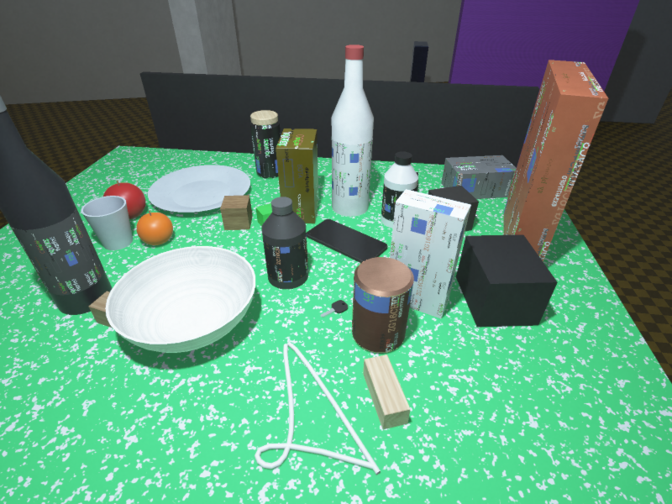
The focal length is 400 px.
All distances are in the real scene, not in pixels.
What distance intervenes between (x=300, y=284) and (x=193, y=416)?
248mm

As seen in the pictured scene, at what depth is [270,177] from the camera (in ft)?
3.054

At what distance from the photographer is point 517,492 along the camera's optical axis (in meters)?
0.400

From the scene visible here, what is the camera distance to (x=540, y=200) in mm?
587

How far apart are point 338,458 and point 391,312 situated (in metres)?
0.170

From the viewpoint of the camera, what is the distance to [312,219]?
0.780m

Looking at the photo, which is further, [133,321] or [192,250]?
[192,250]

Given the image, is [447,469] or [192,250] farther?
[192,250]

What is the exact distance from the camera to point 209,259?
62.4 centimetres

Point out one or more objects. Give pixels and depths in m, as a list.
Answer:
- key [336, 308]: 0.598 m
- box [428, 246]: 0.527 m
- bottle [396, 185]: 0.719 m

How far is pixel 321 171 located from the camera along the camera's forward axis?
3.171 ft

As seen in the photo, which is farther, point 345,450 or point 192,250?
point 192,250

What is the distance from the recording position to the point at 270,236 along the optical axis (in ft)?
1.906

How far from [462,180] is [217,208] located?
50.8cm

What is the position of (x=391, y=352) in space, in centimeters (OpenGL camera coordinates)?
(7.3, -13.4, -53.8)

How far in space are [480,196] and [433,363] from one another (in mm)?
463

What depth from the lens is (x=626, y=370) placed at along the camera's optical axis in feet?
1.692

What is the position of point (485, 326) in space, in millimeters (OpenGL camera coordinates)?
(211, -105, -572)
